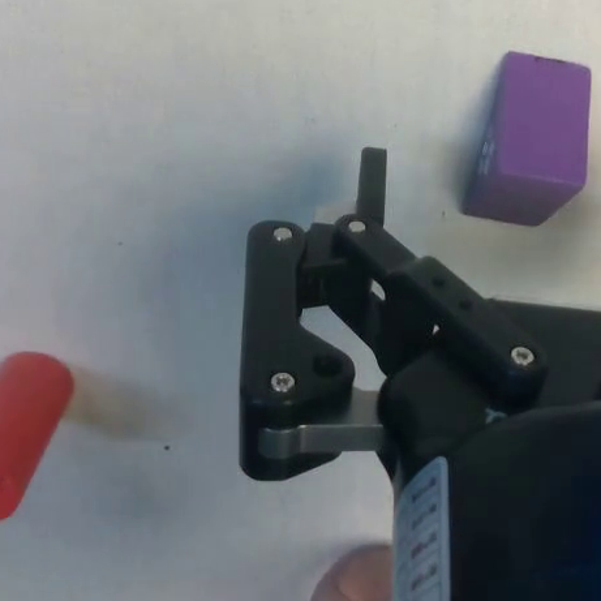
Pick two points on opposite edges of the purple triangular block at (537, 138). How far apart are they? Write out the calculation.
True size ≈ 5.7 cm
Edges: (514, 223), (560, 60)
Size in the image = √((560 − 514)² + (223 − 60)²) = 169 px
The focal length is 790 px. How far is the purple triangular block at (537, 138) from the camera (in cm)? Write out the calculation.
Distance from the camera = focal length × true size ÷ size in the image = 790 × 5.7 ÷ 169 = 26.6 cm
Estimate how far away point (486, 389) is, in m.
0.14
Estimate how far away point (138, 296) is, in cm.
29.5
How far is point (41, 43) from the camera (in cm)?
24.5
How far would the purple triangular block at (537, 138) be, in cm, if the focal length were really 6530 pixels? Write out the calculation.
Distance from the camera = focal length × true size ÷ size in the image = 6530 × 5.7 ÷ 169 = 220.2 cm
